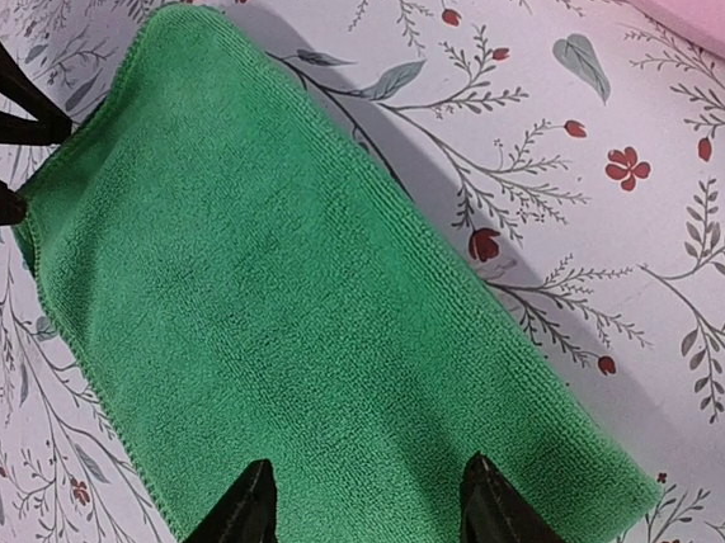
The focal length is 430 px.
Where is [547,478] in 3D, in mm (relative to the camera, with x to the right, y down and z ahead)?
(51, 58, 103)

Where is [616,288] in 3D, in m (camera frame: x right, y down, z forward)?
(0.084, 0.006, 0.127)

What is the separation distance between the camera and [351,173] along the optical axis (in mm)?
135

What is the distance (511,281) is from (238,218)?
98 mm

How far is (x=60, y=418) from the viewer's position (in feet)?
0.593

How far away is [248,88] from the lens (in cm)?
15.4

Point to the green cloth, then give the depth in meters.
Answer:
[286, 324], 0.141 meters

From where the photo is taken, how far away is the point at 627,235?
0.128 meters

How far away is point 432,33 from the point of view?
6.15 inches

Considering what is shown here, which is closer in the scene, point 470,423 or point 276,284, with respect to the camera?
point 470,423

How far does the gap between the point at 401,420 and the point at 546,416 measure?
0.043 metres

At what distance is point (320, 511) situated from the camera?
0.126 metres

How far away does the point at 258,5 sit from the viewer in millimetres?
182

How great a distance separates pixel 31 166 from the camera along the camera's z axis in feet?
0.708

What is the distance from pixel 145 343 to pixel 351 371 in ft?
0.278

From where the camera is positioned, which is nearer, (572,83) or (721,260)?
(721,260)

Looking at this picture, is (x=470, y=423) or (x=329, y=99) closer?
(x=470, y=423)

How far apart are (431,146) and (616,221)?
0.071 m
